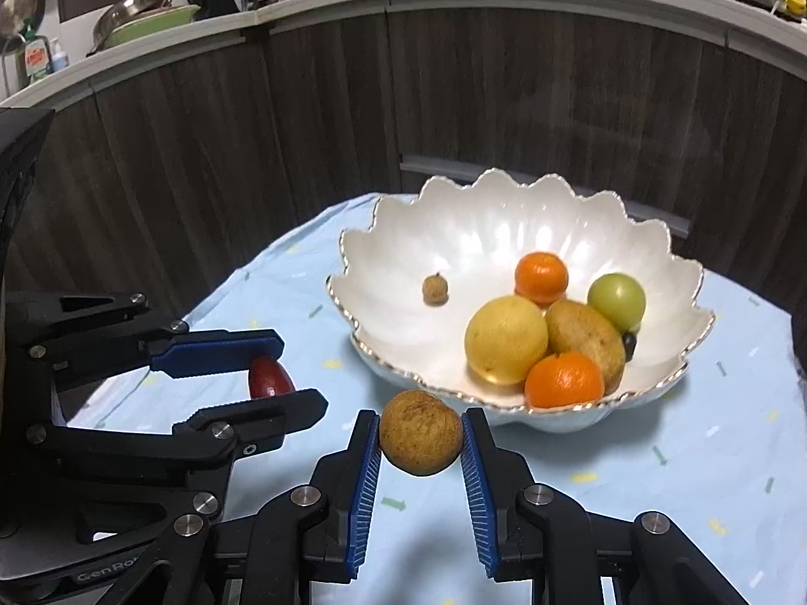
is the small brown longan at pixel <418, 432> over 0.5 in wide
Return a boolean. true
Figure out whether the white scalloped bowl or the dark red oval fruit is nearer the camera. dark red oval fruit
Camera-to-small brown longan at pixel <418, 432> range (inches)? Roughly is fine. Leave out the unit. 4
